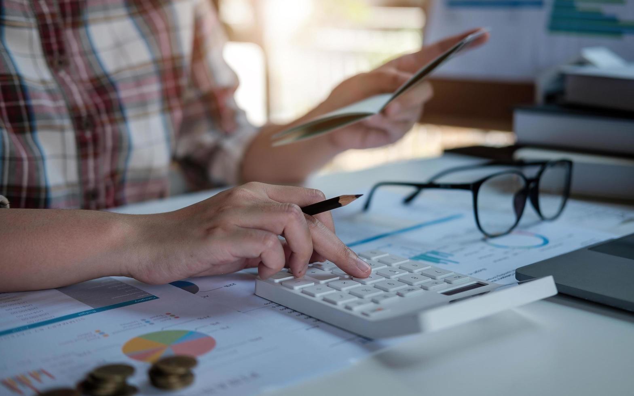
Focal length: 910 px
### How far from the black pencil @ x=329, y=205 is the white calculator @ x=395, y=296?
~7.9 centimeters

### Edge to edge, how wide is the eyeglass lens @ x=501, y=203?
Around 5.4 centimeters across.

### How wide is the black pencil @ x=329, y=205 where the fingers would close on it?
Close to 0.7 centimeters.

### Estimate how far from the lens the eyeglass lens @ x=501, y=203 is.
76.8 centimeters or so.

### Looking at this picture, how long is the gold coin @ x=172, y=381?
around 2.1 centimeters

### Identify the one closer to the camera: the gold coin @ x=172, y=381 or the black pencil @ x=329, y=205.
The gold coin.

